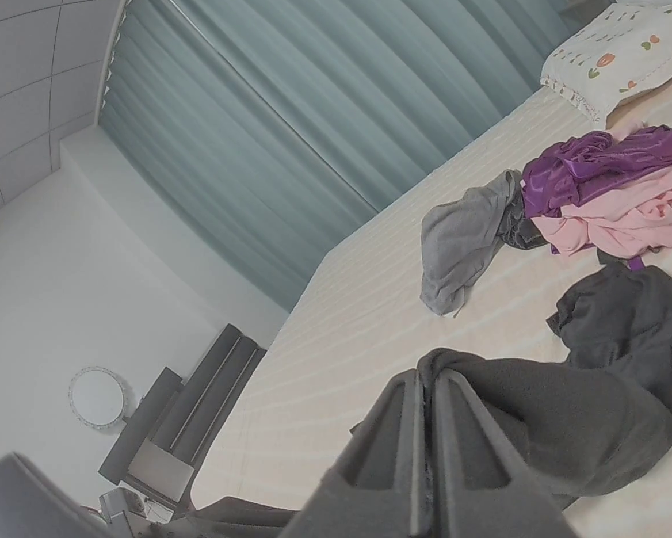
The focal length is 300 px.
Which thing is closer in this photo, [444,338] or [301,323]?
[444,338]

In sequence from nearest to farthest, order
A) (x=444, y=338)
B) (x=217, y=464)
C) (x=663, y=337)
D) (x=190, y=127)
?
1. (x=663, y=337)
2. (x=444, y=338)
3. (x=217, y=464)
4. (x=190, y=127)

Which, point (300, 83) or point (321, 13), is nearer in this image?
point (321, 13)

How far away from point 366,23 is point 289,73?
0.544 meters

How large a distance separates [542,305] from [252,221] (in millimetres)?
2346

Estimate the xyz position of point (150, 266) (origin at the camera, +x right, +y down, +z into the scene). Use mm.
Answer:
(-1753, 19, 2724)

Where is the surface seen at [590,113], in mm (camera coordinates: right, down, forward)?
(536, -329, 429)

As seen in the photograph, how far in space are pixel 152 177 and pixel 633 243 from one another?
3.310 meters

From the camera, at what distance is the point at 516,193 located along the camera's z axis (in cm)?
47.0

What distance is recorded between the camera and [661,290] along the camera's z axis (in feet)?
0.608

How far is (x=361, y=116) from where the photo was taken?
154.5 centimetres

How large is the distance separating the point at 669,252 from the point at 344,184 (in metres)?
1.801

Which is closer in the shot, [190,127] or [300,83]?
[300,83]

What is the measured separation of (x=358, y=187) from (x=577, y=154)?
1616 millimetres

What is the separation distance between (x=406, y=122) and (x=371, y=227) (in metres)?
0.616

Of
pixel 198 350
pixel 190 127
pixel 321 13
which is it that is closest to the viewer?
pixel 321 13

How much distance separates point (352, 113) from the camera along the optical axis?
5.100 ft

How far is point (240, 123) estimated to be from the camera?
1.885 meters

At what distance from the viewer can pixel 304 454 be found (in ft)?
1.970

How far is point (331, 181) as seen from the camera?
6.267 feet

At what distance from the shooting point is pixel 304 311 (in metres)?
1.383

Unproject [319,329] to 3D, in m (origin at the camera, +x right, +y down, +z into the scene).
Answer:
(-0.058, 0.203, 1.032)

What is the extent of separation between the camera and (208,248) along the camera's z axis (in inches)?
114.69
